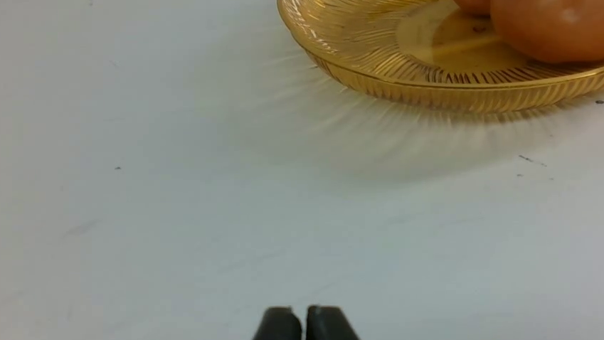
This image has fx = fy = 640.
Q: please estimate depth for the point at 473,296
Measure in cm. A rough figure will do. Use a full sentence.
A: The point at 473,296 has a depth from the camera of 27 cm.
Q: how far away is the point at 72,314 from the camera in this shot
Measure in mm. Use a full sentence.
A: The z-distance from the camera to the point at 72,314 is 290 mm.
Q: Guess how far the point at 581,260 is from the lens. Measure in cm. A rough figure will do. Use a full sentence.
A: From where the picture was taken, the point at 581,260 is about 28 cm away.
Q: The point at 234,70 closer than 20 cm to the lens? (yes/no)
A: No.
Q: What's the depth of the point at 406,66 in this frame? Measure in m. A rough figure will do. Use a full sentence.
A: The camera is separated from the point at 406,66 by 0.40 m.
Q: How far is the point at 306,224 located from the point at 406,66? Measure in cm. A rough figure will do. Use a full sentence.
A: The direct distance between the point at 306,224 and the point at 406,66 works out to 14 cm.
